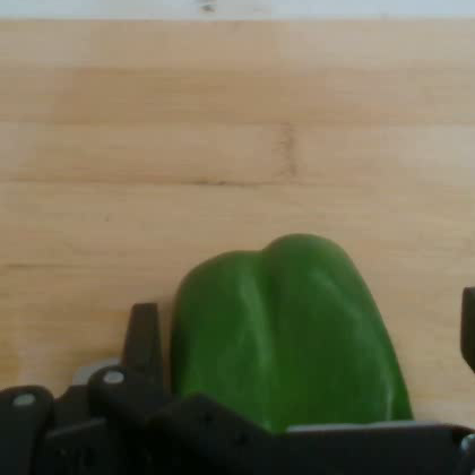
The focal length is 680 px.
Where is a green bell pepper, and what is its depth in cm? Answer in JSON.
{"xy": [288, 328], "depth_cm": 17.9}
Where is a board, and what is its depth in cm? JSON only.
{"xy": [160, 136], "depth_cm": 26.4}
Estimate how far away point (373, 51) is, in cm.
27.3
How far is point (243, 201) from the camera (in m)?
0.254
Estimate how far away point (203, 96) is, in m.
0.269
